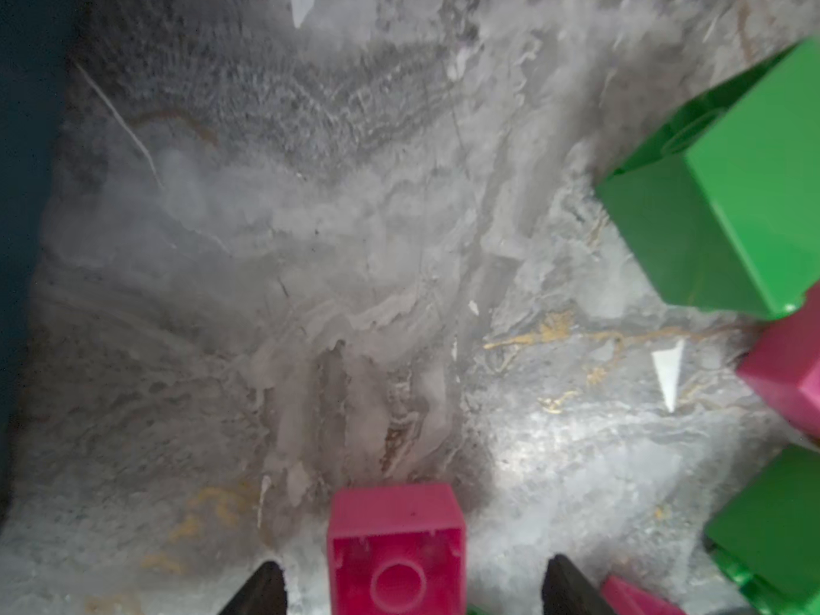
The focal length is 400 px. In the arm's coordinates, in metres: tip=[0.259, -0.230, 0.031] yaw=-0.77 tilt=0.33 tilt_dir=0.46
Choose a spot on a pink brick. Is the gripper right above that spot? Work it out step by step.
Pink brick: at (397, 572)
Where the gripper would land: (408, 581)
Error right in the picture ≈ -0.002 m
Error up in the picture ≈ 0.001 m
Picture right, in the arm's axes = (cos(yaw), sin(yaw)) = (cos(-0.77), sin(-0.77)) = (0.718, -0.696)
Picture up, in the arm's axes = (-sin(yaw), cos(yaw)) = (0.696, 0.718)
Move = error right × picture right + error up × picture up = -0.002 × (0.718, -0.696) + 0.001 × (0.696, 0.718) = (-0.001, 0.002) m
New position = tip + move = (0.259, -0.230) + (-0.001, 0.002) = (0.258, -0.228) m
Distance to move = √((-0.001)² + 0.002²) = 0.002 m
Lined up (within 0.02 m)? 0.002 < 0.02, so yes
